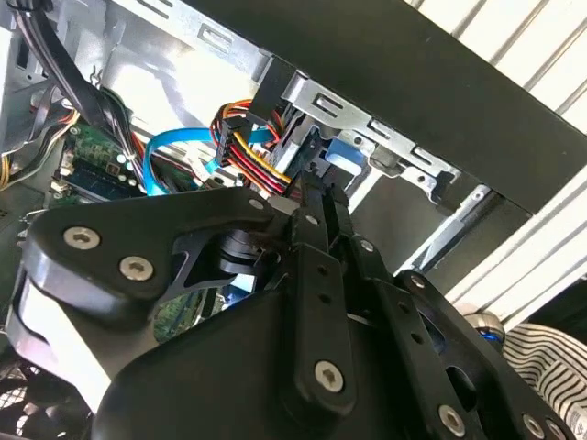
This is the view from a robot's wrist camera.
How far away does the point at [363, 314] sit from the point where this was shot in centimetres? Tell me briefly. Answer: Around 10.5 centimetres.
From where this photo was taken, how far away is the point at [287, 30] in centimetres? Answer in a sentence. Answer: The camera is 12.1 centimetres from the point at [287, 30].
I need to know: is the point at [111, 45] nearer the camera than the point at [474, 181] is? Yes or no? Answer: no
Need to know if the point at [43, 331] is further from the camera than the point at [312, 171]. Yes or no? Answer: no
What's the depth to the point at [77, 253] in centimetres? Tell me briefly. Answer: About 6.9 centimetres from the camera.
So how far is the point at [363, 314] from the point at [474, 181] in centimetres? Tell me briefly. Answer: Roughly 8.8 centimetres in a straight line.
